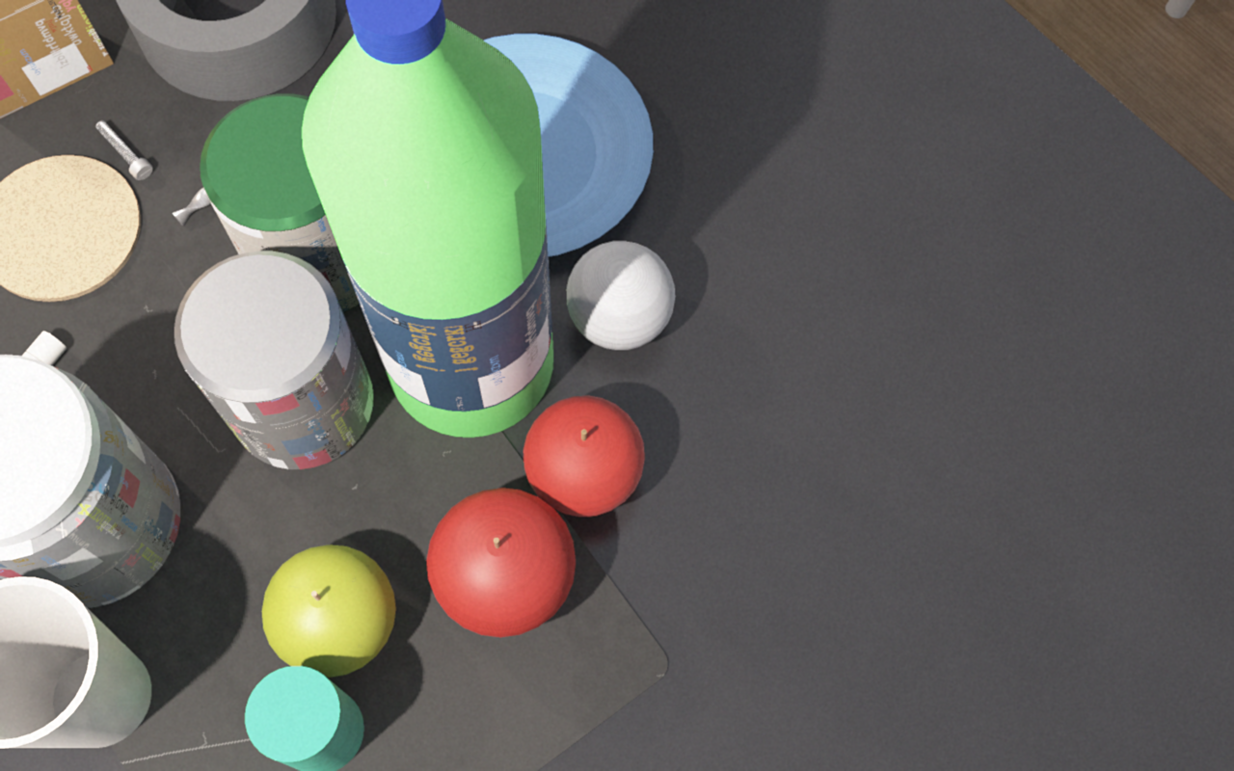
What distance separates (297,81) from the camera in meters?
0.775

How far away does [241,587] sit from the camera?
2.199ft

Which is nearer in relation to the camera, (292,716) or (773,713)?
(292,716)

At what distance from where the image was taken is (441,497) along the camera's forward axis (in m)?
0.689

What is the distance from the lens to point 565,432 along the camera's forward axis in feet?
2.118

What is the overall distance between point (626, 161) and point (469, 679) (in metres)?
0.294

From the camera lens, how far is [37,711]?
625mm

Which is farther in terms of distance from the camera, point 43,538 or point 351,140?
point 43,538

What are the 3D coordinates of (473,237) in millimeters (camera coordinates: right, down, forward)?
(-53, -55, 497)

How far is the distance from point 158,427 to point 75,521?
0.445 ft

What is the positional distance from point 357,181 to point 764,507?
1.006 ft

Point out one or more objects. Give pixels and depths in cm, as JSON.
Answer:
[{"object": "ball", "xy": [620, 295], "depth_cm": 67.3}, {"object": "cup", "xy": [59, 671], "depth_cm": 64.6}]

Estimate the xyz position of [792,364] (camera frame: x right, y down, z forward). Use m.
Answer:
(0.094, -0.011, 0.721)

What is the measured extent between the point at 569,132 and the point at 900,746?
1.232 feet

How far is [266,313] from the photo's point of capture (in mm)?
603

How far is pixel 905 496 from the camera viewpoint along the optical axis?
0.696 metres

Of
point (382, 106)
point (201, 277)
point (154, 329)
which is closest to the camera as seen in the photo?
point (382, 106)

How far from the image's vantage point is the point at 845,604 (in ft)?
2.217
